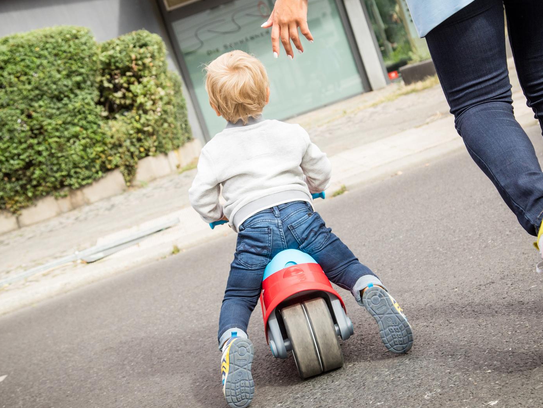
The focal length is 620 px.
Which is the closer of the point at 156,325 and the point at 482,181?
the point at 156,325

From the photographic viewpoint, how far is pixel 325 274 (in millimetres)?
2598

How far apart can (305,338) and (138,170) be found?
777 centimetres

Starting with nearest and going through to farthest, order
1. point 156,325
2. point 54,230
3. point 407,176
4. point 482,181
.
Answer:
point 156,325
point 482,181
point 407,176
point 54,230

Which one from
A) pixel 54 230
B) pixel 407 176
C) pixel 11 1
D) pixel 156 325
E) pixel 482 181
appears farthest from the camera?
pixel 11 1

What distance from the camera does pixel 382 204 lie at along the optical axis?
17.4 feet

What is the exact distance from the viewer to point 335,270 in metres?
2.65

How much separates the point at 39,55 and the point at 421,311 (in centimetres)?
794

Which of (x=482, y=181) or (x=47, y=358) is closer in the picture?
(x=47, y=358)

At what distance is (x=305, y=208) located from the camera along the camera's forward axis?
2.66 meters

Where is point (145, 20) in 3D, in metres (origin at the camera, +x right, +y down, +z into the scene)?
(-2.50, -3.65, 12.33)

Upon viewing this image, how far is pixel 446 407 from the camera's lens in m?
1.89

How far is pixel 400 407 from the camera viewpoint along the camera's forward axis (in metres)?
2.00

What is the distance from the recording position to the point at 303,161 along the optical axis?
2.77 m

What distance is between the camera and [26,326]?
16.8 feet

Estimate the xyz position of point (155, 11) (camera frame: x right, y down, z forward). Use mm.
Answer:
(-2348, -3898, 12619)

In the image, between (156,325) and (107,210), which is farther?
(107,210)

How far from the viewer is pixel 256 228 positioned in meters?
2.60

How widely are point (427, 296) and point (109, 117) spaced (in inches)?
319

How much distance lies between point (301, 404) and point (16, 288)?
463cm

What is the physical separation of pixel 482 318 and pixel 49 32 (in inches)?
333

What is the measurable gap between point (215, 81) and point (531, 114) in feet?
15.3

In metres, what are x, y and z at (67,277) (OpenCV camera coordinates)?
(-1.97, 0.71, 6.01)
